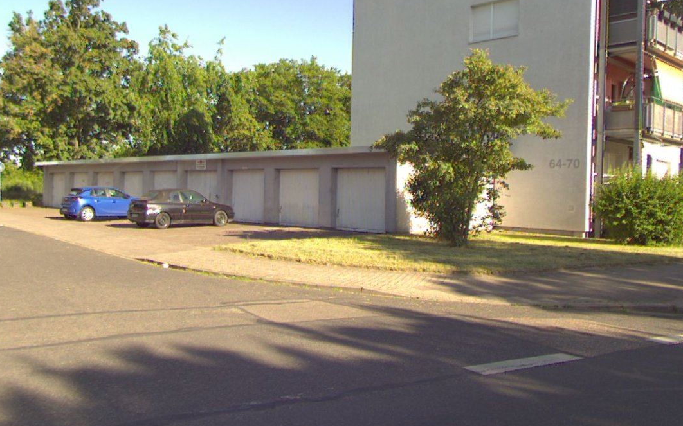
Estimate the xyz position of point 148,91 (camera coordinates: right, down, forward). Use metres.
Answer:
(-13.00, -7.85, 41.20)

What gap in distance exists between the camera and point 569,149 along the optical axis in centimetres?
2300

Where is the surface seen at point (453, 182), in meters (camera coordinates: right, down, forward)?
(3.06, -0.82, 18.02)

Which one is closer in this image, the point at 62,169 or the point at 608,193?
the point at 608,193

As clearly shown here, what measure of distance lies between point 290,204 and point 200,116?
19807 mm

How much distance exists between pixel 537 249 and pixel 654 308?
471 centimetres

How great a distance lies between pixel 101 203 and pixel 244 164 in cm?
650

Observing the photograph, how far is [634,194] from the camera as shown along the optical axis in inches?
733

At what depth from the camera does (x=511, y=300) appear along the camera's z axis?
970 centimetres

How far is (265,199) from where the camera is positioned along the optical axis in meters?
24.5

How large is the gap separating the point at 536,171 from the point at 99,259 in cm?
1668

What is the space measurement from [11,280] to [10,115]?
33.8 m

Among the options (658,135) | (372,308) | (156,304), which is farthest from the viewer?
(658,135)

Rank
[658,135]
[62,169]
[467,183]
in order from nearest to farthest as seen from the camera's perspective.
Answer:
[467,183] < [658,135] < [62,169]

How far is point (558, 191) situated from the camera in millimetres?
23292

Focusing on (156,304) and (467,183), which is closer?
(156,304)

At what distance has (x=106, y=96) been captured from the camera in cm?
3915

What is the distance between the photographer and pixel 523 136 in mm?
24019

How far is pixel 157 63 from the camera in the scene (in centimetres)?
4014

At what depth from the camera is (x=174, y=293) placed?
28.2ft

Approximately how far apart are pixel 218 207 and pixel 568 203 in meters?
12.5

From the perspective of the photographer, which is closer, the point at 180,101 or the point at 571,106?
the point at 571,106

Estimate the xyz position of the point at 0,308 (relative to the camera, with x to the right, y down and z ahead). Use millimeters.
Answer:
(-4033, 1087, 7103)
